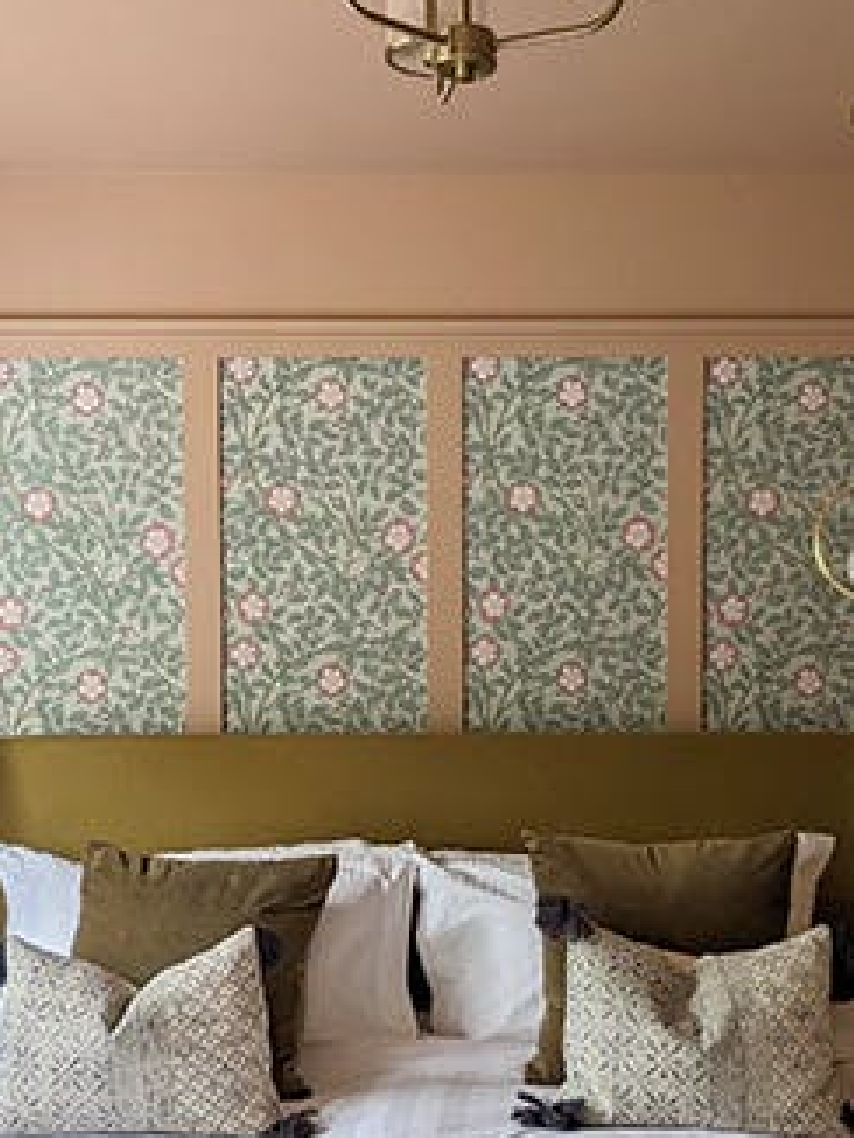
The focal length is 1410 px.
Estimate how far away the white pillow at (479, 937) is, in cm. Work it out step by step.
Opposite edges: (479, 857), (479, 1042)
Physical size ≈ 35.2 cm
Apparent size = 1042 - 857 = 185 px
Depth = focal length · physical size / apparent size = 1410 · 35.2 / 185 = 268.3 cm
